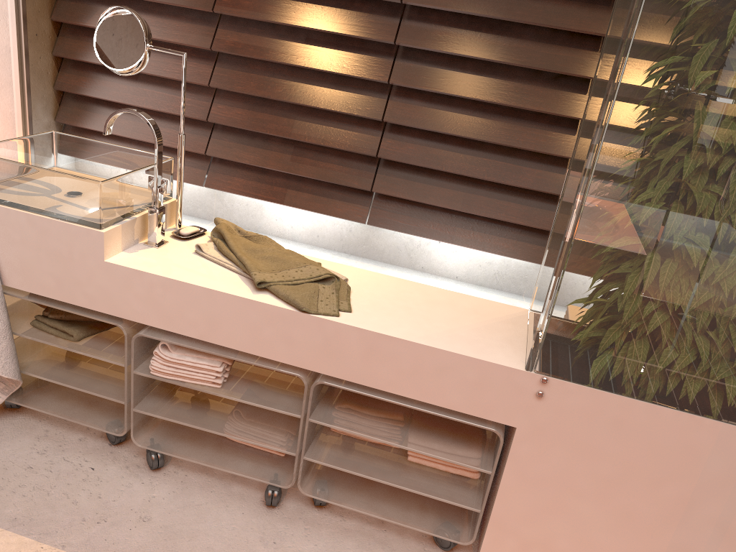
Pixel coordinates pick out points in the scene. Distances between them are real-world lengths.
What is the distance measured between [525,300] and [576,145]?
2121 millimetres

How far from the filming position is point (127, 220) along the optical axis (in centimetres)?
169

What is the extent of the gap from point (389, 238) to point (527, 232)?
787 mm

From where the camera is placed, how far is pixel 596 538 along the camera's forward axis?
1533mm

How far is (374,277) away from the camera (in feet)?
5.86

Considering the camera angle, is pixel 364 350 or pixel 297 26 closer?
pixel 364 350

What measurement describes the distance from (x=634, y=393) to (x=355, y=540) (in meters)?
0.82

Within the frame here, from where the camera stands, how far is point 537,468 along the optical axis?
1.51 meters

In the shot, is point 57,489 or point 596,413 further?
point 57,489

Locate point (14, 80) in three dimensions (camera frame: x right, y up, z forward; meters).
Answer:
(-1.92, 1.06, 3.46)

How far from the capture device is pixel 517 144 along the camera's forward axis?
3.16 meters

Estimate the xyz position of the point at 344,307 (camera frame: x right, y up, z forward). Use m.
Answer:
(-0.06, -0.08, 1.57)

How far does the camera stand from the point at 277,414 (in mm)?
1828

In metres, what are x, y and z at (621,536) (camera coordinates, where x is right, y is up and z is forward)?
(0.60, -0.62, 1.51)

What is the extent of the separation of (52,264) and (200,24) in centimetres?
219

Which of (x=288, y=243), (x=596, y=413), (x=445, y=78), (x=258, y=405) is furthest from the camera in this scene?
(x=288, y=243)

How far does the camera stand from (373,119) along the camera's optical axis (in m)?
3.39

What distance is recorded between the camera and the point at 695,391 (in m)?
1.34

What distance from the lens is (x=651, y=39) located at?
1.14 meters

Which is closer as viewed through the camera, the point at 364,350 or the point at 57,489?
the point at 364,350

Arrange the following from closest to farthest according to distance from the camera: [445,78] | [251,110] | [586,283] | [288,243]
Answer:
[586,283]
[445,78]
[251,110]
[288,243]

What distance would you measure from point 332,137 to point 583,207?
230 centimetres

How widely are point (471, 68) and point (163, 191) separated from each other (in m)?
1.96
